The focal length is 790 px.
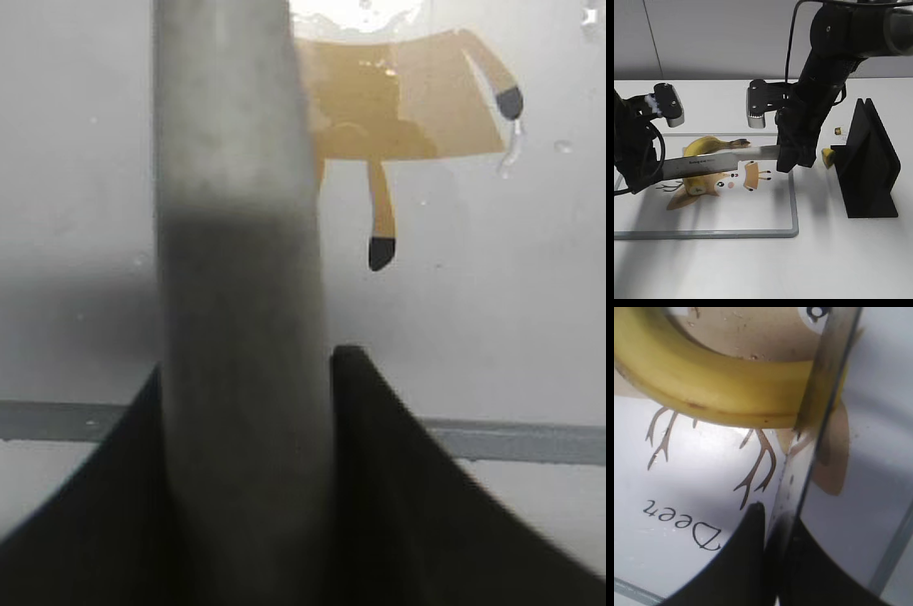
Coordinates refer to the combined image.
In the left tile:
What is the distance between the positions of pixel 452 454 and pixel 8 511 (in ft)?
0.33

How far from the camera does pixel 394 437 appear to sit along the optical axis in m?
0.09

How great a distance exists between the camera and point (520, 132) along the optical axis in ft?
0.52

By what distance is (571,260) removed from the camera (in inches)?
6.40

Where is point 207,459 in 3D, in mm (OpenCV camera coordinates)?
(-10, 17, 88)

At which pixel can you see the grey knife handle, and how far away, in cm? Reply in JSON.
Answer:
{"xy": [237, 185], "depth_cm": 8.5}

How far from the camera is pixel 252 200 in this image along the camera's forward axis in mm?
85

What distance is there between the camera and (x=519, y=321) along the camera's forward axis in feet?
0.54

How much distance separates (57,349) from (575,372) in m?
0.11

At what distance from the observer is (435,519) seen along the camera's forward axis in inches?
3.10

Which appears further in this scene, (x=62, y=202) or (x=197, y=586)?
(x=62, y=202)

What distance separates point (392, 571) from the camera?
0.07 m

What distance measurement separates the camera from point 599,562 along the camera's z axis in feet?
0.59

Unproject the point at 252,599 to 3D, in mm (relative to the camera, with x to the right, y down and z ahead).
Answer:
(-6, 32, 90)

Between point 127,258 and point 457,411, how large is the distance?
0.08 meters

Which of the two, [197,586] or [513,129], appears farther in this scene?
[513,129]

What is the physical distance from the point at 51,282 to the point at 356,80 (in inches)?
2.98
